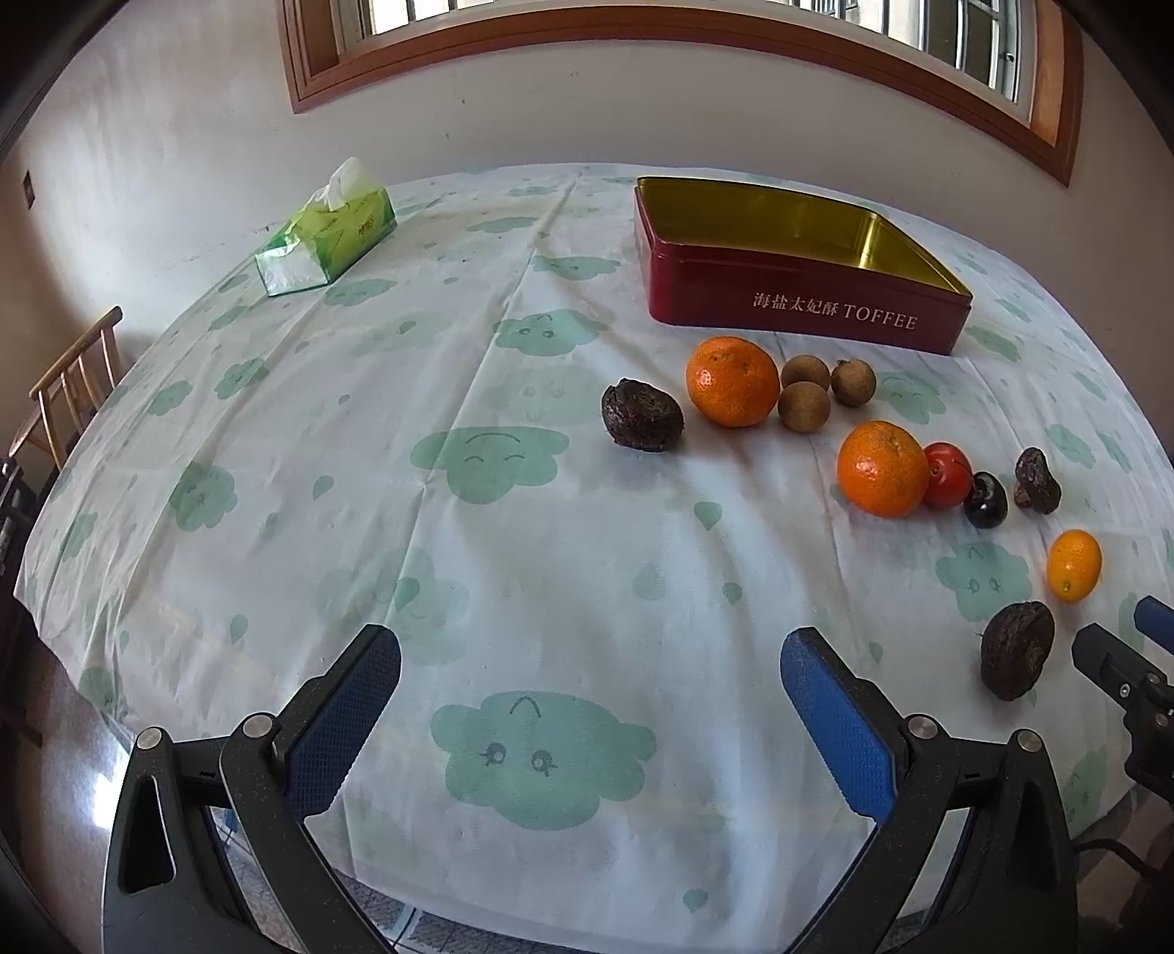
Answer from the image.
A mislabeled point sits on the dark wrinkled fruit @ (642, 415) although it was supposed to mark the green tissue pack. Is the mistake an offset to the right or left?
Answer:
right
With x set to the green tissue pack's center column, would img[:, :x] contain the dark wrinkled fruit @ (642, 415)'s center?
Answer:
no
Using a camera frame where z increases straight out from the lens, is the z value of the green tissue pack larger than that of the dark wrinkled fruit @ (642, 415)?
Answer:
yes
